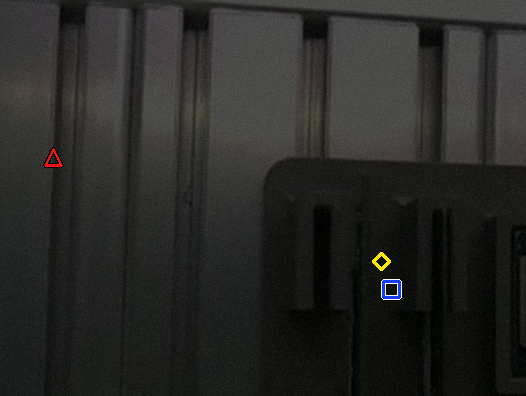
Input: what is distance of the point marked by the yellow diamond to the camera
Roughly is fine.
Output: 26 centimeters
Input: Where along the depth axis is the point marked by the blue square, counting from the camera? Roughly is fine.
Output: 26 centimeters
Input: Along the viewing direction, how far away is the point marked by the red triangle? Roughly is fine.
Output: 27 centimeters
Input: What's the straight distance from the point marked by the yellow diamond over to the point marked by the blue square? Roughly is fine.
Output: 1 centimeter
